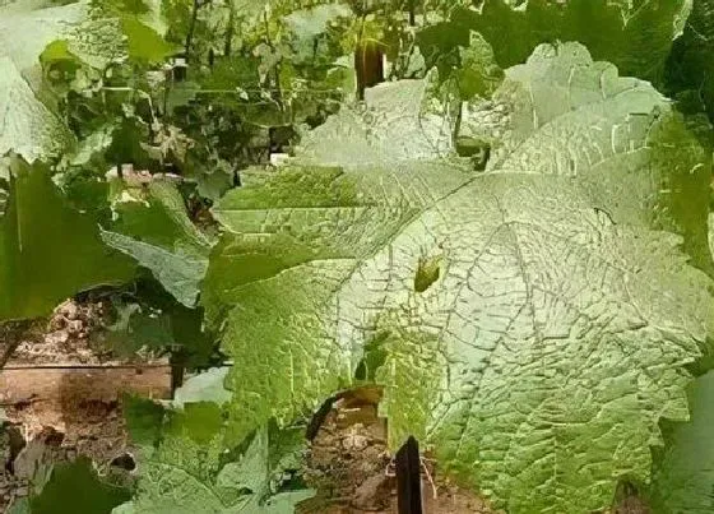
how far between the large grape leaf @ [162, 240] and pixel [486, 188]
283 mm
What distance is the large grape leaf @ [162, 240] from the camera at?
1096 mm
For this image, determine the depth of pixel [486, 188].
867 mm
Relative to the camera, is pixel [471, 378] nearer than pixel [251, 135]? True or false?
true
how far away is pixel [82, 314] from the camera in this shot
1627 mm
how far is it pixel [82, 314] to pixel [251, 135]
206 mm
